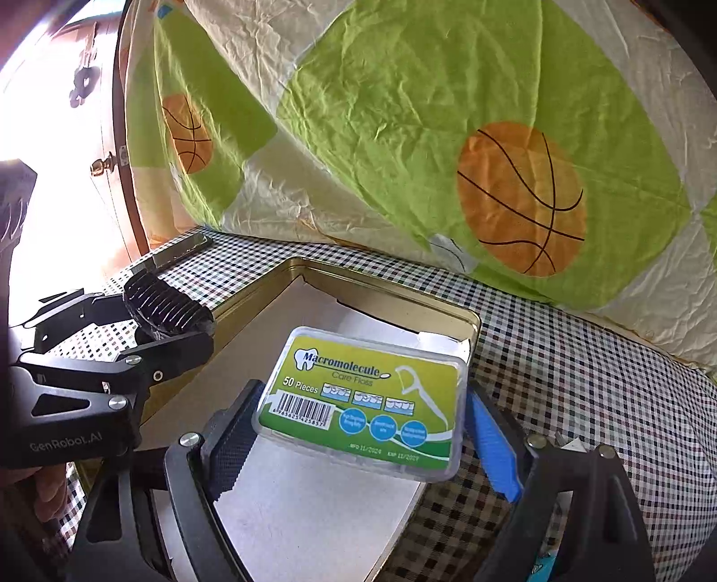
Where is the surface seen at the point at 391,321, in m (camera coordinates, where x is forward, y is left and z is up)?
(0.267, -0.029, -0.013)

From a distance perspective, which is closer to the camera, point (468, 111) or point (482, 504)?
point (482, 504)

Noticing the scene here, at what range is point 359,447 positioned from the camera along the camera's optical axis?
0.084 m

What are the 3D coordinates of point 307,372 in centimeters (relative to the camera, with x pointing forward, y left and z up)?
(10.3, 2.1, -2.5)

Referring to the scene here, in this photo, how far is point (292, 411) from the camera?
3.65 inches

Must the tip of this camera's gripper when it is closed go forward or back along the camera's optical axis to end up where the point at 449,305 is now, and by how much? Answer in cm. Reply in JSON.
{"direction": "forward", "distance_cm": 9.3}

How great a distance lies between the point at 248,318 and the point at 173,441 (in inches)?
5.47

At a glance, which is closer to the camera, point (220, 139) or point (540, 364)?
point (540, 364)

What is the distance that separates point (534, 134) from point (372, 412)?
272mm

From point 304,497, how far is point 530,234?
305 mm

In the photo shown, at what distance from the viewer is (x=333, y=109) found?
24.8 cm

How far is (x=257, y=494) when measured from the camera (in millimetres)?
135

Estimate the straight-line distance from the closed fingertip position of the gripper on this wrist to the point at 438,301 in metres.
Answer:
0.125

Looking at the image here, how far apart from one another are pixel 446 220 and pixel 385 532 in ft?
0.942

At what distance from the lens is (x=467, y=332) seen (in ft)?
0.709

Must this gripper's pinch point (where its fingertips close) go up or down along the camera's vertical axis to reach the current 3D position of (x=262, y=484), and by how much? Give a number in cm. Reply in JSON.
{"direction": "down", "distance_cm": 7.6}

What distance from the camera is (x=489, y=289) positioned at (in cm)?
33.1

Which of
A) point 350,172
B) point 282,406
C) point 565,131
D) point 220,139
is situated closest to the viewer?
point 282,406

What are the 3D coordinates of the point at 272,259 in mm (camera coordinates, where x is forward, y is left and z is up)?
(378, 129, 70)

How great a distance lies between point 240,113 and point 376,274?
12.32 inches

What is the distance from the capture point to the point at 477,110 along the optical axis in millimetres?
193

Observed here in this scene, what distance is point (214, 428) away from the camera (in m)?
0.075

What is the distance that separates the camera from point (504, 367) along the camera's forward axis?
0.232 metres

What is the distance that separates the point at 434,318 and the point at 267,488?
0.623 ft

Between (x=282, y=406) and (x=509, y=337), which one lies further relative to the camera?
(x=509, y=337)

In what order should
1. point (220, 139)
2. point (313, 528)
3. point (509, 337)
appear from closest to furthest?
point (313, 528), point (509, 337), point (220, 139)

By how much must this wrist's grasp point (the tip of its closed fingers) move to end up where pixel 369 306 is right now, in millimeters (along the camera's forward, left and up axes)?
(146, -7, 38)
